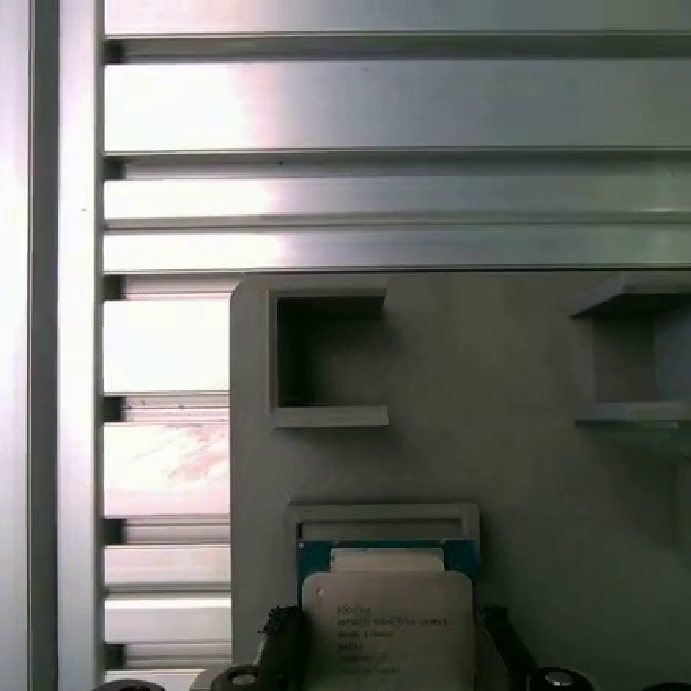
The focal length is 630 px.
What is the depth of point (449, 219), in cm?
20.8
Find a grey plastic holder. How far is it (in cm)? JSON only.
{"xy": [665, 337], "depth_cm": 19.0}
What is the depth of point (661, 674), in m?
0.194
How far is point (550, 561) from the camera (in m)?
0.195
